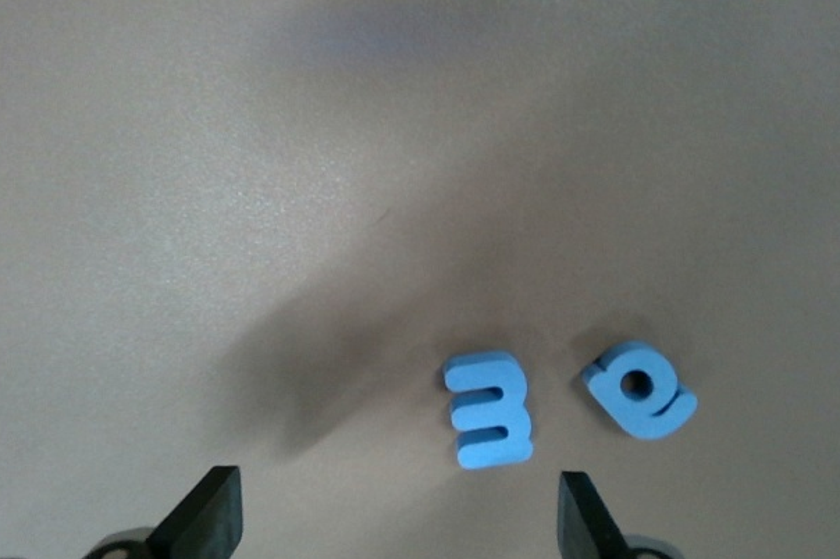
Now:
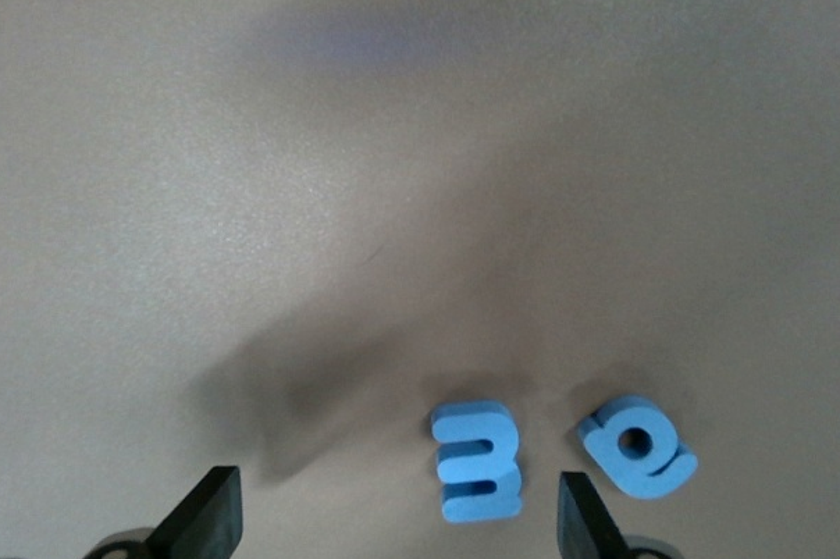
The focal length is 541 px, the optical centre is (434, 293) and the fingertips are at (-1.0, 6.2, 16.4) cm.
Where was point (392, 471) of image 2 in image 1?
[409, 422]
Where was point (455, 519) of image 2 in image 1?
[470, 465]
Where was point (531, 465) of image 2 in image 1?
[540, 409]
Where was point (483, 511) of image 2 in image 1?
[496, 456]
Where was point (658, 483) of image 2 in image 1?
[660, 423]
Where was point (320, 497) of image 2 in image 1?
[342, 452]
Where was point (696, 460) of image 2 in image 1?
[695, 400]
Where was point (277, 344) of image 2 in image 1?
[296, 305]
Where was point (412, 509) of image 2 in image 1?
[429, 458]
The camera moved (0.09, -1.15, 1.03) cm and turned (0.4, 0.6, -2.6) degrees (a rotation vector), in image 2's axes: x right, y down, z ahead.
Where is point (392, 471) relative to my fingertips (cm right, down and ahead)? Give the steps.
Same point in image 1: (409, 422)
Lens distortion: small
Corrected for the turn = (409, 422) rotated by (-0.4, -0.6, 2.6) degrees = (397, 425)
Disparity in y = 425 - 471 = -46 px
Pixels from centre = 425 - 293 = 132 px
Depth = (focal length × move down - pixels from centre × move ahead) / disparity = (541 × (-1.15) - 132 × 1.03) / (-46) = (-622.15 - 135.96) / (-46) = -758.11 / (-46) = 16.5 cm
Right of the camera = (x - centre x) × depth / focal length = (392 - 434) × 16.5 / 541 = -1.3 cm
Down from the camera = (y - centre y) × depth / focal length = (471 - 293) × 16.5 / 541 = 5.4 cm
Offset = (right, down, depth) - fingertips = (-1.3, 5.4, 16.5) - (-1.0, 6.2, 16.4) = (-0.3, -0.8, 0.1) cm
Between the fingers? yes
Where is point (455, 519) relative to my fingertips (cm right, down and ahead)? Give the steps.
Same point in image 1: (470, 465)
Lens distortion: small
Corrected for the turn = (470, 465) rotated by (-0.4, -0.6, 2.6) degrees = (456, 470)
Disparity in y = 470 - 519 = -49 px
Pixels from centre = 470 - 293 = 177 px
Depth = (focal length × move down - pixels from centre × move ahead) / disparity = (541 × (-1.15) - 177 × 1.03) / (-49) = (-622.15 - 182.31) / (-49) = -804.46 / (-49) = 16.4 cm
Right of the camera = (x - centre x) × depth / focal length = (455 - 434) × 16.4 / 541 = 0.6 cm
Down from the camera = (y - centre y) × depth / focal length = (519 - 293) × 16.4 / 541 = 6.9 cm
Offset = (right, down, depth) - fingertips = (0.6, 6.9, 16.4) - (-1.0, 6.2, 16.4) = (1.6, 0.7, 0.0) cm
Between the fingers? yes
